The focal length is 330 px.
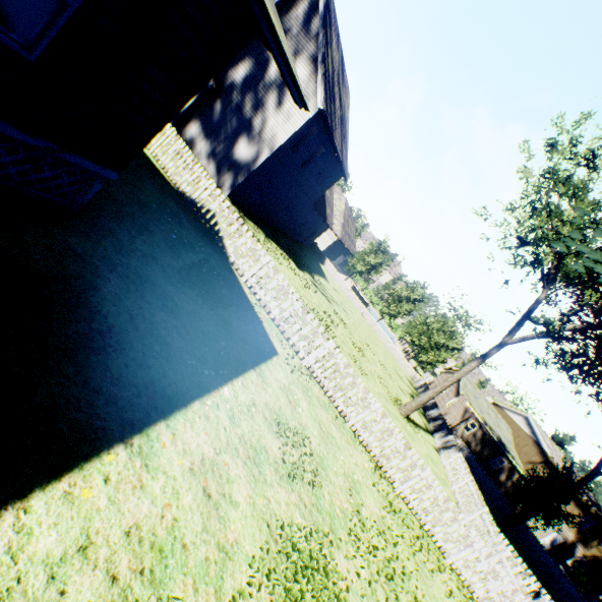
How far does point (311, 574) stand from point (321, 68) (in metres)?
19.7

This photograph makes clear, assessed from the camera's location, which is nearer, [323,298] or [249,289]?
[249,289]

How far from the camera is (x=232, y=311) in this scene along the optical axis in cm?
905

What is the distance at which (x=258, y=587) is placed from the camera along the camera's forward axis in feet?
13.7

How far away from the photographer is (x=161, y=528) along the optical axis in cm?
370

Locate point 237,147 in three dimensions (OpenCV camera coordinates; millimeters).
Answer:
(-3559, -8572, 18259)

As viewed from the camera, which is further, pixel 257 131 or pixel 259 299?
pixel 257 131

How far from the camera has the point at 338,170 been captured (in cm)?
2512

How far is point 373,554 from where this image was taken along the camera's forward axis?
6787 mm

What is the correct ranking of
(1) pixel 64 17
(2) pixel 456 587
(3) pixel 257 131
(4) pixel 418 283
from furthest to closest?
1. (4) pixel 418 283
2. (3) pixel 257 131
3. (2) pixel 456 587
4. (1) pixel 64 17

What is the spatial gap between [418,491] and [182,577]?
28.6 ft

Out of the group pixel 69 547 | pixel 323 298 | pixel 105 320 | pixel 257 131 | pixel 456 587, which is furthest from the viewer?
pixel 323 298

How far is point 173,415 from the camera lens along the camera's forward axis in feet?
16.1

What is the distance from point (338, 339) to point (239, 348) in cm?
1091

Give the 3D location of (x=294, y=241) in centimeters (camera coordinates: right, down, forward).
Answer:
(-64, -568, 3094)

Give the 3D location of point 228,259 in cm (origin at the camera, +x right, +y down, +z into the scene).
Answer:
(-259, -148, 1164)

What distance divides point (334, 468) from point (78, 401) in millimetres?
5968

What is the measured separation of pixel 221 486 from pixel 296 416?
350 centimetres

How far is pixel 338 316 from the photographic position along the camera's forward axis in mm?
23309

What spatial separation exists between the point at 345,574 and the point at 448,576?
19.6ft

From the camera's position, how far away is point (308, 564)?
5.10 metres

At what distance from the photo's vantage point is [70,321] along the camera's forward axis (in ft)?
14.7

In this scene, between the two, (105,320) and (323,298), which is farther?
(323,298)
